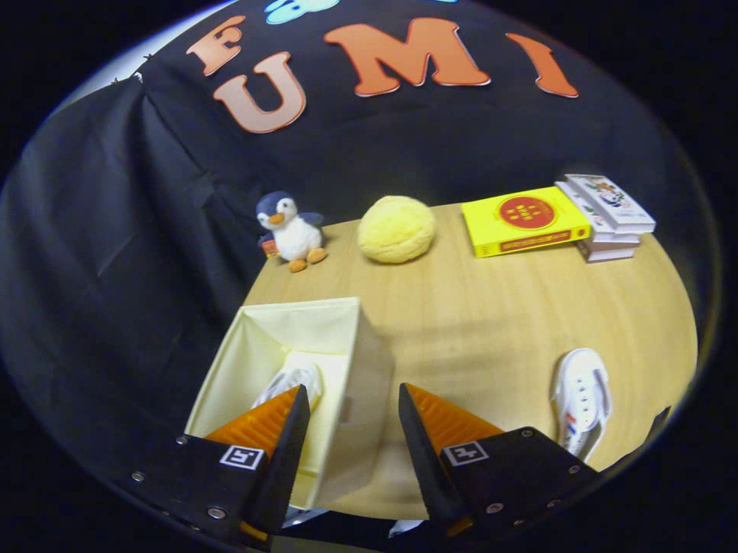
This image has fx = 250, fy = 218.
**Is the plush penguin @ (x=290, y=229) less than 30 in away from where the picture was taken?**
Yes.

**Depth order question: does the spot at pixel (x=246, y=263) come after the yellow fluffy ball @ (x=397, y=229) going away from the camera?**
Yes.

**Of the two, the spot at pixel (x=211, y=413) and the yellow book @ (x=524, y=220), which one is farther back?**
The yellow book @ (x=524, y=220).

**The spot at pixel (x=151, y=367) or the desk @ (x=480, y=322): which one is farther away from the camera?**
The spot at pixel (x=151, y=367).

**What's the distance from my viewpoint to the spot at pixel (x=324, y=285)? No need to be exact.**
23 in.

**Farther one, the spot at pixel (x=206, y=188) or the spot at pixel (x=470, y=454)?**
The spot at pixel (x=206, y=188).

